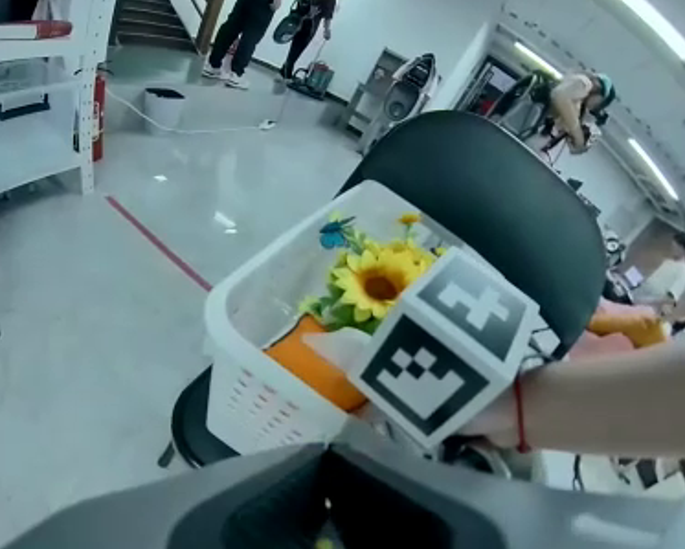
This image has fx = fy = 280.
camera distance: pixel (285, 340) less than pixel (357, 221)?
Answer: Yes
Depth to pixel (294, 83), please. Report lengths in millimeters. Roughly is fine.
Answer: That's 3339 mm.
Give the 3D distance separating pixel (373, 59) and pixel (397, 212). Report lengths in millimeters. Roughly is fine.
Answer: Around 4134 mm.
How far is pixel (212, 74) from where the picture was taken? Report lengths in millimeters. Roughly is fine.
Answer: It's 1936 mm away.
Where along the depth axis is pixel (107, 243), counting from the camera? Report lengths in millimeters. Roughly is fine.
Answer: Around 783 mm.
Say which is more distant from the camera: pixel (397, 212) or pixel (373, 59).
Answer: Pixel (373, 59) is deeper.
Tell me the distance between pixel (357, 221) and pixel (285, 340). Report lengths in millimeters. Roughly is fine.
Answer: Roughly 240 mm.
